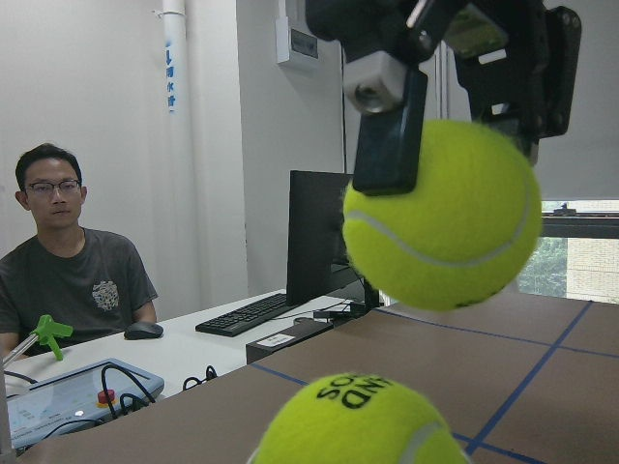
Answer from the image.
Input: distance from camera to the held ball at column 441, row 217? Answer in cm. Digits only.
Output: 15.6
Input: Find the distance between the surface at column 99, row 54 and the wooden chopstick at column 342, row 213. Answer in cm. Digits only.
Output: can't see any wooden chopstick
